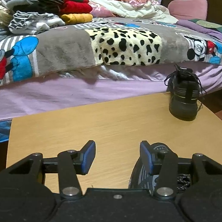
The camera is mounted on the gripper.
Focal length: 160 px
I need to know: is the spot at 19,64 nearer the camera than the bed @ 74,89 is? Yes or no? yes
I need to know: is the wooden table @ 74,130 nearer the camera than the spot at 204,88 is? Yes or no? yes
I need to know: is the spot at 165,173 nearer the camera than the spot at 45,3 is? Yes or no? yes
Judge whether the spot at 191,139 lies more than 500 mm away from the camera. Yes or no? no
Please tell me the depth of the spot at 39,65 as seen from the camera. approx. 430 mm
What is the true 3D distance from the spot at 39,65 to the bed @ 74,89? approx. 139 mm
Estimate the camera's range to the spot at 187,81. approx. 403 mm
